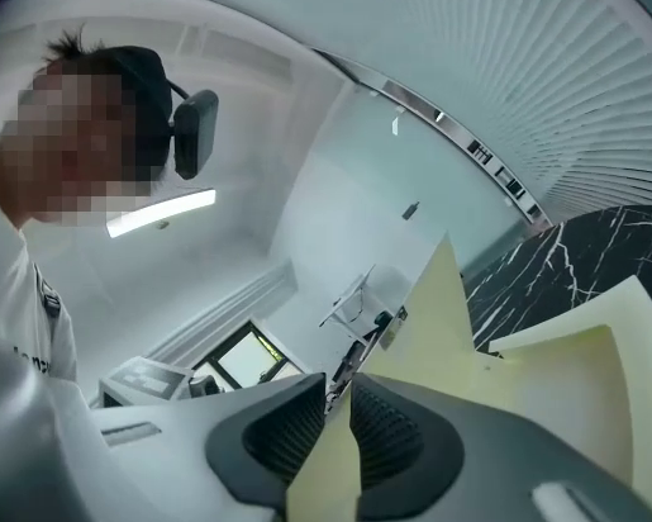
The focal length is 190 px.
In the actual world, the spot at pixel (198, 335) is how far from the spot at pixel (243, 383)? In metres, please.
1.01 m.

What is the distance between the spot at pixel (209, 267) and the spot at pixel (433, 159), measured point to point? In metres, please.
3.50 m.

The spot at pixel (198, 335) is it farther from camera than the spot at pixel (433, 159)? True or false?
True.

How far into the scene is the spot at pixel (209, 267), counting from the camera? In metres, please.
3.02 m.

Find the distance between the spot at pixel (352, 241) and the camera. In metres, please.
2.53 m.

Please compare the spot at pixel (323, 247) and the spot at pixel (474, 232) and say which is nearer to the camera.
The spot at pixel (474, 232).

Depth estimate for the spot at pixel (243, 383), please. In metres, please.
2.53 m.

